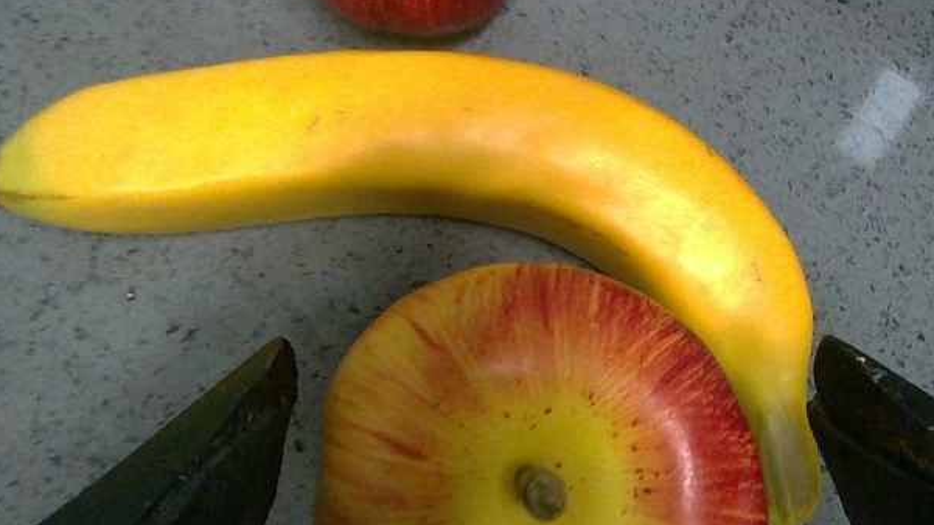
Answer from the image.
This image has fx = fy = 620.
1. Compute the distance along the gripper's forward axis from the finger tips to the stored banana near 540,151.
42mm.
